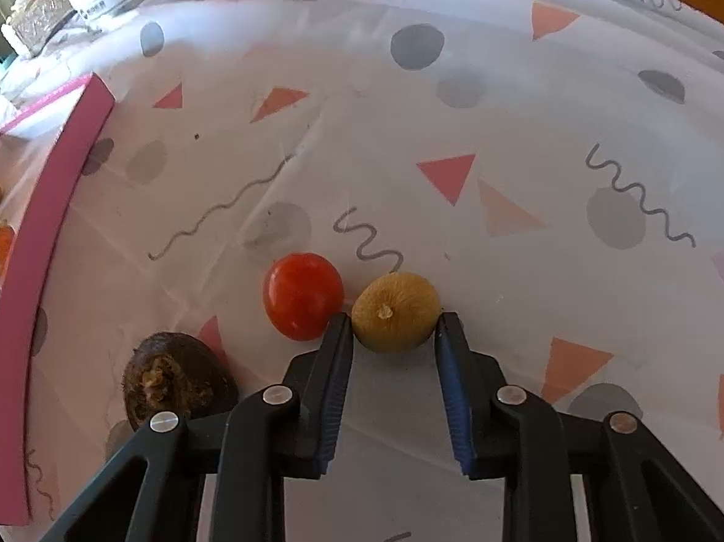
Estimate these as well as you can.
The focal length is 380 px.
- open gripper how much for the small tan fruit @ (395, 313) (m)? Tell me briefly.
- Close to 0.028 metres.
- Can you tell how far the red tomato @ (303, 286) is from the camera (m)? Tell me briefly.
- It's 0.123 metres away.
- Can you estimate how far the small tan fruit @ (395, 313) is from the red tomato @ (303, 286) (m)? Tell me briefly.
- Somewhere around 0.034 metres.
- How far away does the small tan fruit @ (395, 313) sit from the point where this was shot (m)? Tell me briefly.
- Roughly 0.111 metres.
